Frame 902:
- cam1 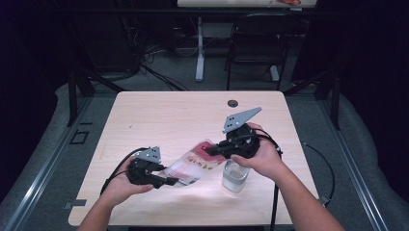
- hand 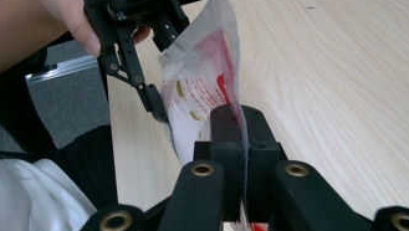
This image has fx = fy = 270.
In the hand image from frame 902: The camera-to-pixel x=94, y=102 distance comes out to 121.1cm.
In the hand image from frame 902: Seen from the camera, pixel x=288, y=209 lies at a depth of 6.2cm.
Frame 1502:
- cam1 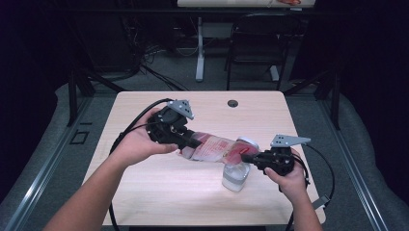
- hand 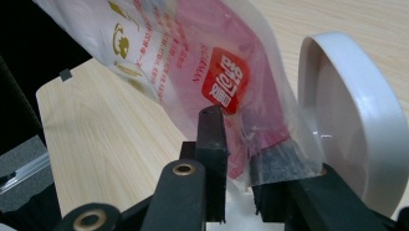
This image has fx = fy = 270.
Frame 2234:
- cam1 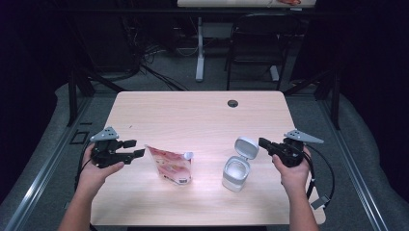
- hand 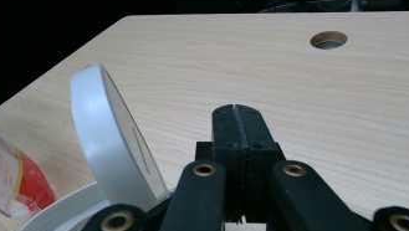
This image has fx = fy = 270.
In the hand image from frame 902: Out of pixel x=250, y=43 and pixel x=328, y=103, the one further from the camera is pixel x=250, y=43.
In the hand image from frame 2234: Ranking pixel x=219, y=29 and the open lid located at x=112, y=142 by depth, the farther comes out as pixel x=219, y=29.
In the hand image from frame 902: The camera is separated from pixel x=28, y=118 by 49.4cm.
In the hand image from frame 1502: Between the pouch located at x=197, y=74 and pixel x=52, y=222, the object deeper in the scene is pixel x=52, y=222.
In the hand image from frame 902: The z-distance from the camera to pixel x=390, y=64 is 38.8cm.
